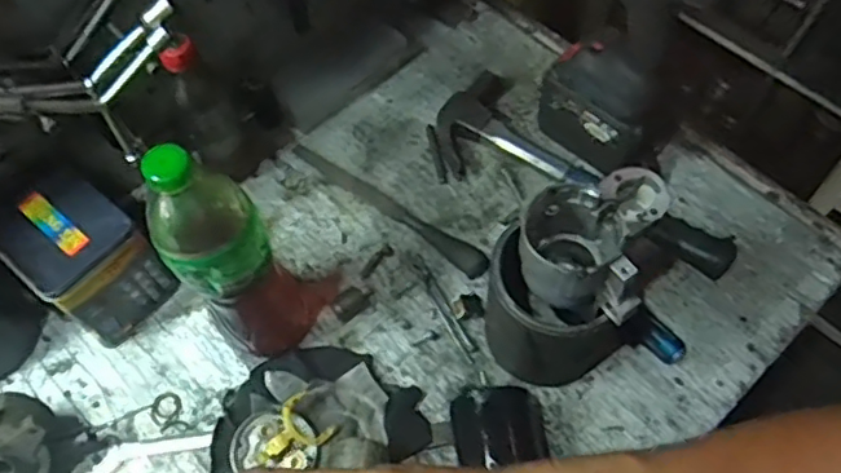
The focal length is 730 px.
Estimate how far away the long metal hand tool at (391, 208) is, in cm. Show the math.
Edge pixels: (299, 143), (486, 272)
True span across the line of sight ≈ 23.7 cm
Span in pixels = sqrt((486 - 299)^2 + (272 - 143)^2) = 227 px
Depth = focal length * true span / span in pixels = 730 * 23.7 / 227 = 76.2 cm
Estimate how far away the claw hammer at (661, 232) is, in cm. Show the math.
Edge pixels: (435, 122), (719, 279)
True span across the line of sight ≈ 33.4 cm
Span in pixels = sqrt((719 - 435)^2 + (279 - 122)^2) = 325 px
Depth = focal length * true span / span in pixels = 730 * 33.4 / 325 = 75.0 cm
